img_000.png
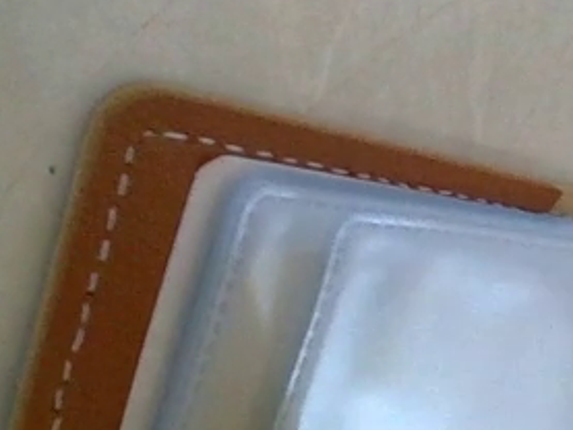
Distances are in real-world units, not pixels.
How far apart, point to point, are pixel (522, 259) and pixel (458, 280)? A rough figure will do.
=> They're about 10 mm apart.
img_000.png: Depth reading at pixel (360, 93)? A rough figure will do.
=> About 80 mm from the camera.
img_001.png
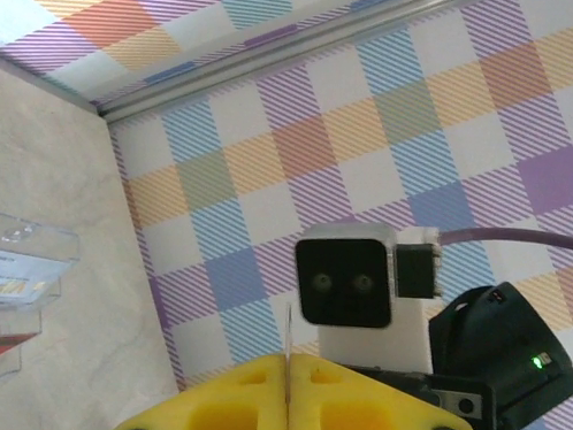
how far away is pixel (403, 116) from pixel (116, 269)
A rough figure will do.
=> They're about 500 mm apart.
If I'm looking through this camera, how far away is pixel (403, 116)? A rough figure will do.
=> 737 mm.
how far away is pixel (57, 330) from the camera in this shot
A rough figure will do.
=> Pixel (57, 330) sits about 467 mm away.
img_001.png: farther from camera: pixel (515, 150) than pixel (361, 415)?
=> Yes
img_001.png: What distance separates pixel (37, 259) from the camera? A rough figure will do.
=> Roughly 333 mm.
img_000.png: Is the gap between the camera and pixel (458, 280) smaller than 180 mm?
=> Yes
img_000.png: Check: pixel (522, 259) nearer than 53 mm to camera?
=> No
